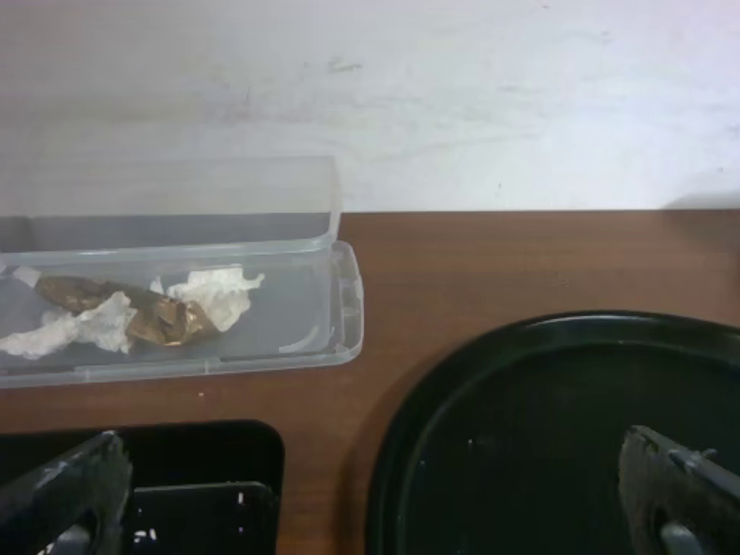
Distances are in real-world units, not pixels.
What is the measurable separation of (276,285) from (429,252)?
0.569 ft

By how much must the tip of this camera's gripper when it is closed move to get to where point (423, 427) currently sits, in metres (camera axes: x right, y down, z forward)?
(0.031, 0.057, 0.206)

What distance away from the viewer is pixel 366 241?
54.7cm

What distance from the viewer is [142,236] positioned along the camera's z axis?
570 millimetres

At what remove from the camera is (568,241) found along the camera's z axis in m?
0.54

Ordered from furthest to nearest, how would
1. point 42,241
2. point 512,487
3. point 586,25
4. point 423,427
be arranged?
point 42,241
point 586,25
point 423,427
point 512,487

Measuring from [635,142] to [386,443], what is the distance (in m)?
0.48

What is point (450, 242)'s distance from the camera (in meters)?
0.54

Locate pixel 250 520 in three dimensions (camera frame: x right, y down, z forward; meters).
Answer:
(-0.062, 0.127, 0.261)

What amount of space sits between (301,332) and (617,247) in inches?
13.82

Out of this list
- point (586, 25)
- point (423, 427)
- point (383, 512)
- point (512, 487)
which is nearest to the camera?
point (383, 512)

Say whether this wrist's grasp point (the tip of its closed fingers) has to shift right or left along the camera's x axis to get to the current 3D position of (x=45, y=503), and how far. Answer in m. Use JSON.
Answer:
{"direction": "left", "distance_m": 0.048}

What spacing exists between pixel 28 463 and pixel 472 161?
0.51 metres

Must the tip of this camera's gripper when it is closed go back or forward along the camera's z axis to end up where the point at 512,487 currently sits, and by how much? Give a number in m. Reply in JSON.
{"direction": "forward", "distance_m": 0.176}

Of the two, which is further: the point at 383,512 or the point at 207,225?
the point at 207,225

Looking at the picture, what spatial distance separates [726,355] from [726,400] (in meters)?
0.05

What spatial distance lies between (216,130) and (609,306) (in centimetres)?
45.4

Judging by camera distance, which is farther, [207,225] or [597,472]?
[207,225]

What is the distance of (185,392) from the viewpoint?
1.141 ft

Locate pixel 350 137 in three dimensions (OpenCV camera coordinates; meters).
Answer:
(-0.023, -0.167, 0.602)

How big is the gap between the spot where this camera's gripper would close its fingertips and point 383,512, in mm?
173

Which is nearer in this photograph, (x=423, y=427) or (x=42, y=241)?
(x=423, y=427)

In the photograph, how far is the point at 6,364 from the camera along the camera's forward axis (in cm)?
36.4

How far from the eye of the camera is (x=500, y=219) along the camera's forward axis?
0.59 meters

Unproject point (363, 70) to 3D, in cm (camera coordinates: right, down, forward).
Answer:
(-0.8, -23.3, 56.2)

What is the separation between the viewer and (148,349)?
1.216 ft

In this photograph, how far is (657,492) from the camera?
82mm
